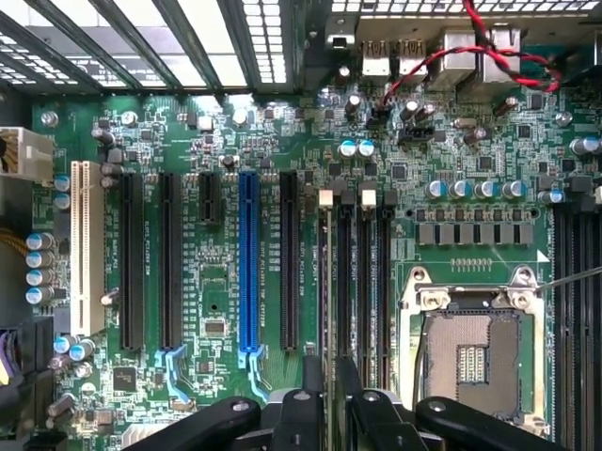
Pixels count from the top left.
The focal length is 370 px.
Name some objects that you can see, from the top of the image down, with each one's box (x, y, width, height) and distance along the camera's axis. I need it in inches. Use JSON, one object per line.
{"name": "green motherboard", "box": [33, 88, 566, 362], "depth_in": 7.3}
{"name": "white expansion slot", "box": [71, 162, 33, 174], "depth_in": 7.0}
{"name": "black expansion slot", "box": [279, 171, 21, 180], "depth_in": 7.4}
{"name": "blue expansion slot", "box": [239, 172, 21, 181], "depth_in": 7.4}
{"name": "black expansion slot", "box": [198, 172, 24, 53], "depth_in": 7.3}
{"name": "black expansion slot", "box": [158, 173, 24, 177], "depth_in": 7.5}
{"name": "black memory slot", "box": [119, 174, 26, 177], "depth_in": 7.4}
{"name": "black expansion slot", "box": [337, 191, 18, 165], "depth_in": 7.1}
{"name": "black memory slot", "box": [356, 207, 16, 179], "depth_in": 7.4}
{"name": "black memory slot", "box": [376, 208, 18, 182], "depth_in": 7.2}
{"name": "black expansion slot", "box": [553, 208, 49, 243], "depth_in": 7.6}
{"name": "black memory slot", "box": [317, 210, 14, 140], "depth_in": 7.6}

